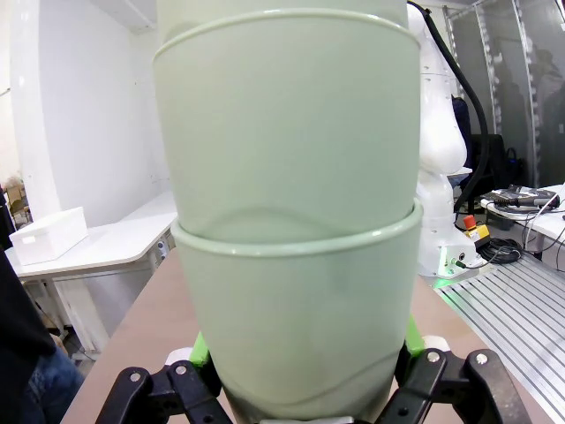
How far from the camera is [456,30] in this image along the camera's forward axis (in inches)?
122.63

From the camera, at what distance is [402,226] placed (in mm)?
81

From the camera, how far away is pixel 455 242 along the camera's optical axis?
2.642 ft

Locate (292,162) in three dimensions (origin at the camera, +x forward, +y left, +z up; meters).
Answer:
(0.068, -0.002, 0.012)

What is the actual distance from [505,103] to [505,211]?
2810 millimetres

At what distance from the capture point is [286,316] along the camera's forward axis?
0.079 meters

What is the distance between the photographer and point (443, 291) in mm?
750

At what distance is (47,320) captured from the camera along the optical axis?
6.697ft

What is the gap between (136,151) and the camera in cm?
294.5

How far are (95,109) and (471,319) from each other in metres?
2.665

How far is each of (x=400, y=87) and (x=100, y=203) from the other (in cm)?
247.6

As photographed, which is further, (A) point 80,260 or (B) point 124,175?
(B) point 124,175

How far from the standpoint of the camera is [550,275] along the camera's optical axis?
0.673m

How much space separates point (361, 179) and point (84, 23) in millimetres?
2813

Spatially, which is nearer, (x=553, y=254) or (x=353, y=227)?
(x=353, y=227)

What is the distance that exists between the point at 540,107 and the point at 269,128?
3536mm

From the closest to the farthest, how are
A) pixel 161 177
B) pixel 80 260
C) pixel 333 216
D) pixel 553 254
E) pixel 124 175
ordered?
pixel 333 216
pixel 553 254
pixel 80 260
pixel 124 175
pixel 161 177

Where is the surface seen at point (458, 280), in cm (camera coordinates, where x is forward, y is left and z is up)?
(77.5, -47.6, -16.8)

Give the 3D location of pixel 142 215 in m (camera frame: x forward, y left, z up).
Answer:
(2.170, 1.034, 0.022)

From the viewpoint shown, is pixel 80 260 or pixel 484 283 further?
pixel 80 260

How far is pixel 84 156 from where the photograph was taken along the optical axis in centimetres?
192.1

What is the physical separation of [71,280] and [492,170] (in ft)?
10.663

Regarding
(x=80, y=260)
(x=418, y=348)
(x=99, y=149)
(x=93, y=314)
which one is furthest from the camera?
(x=99, y=149)
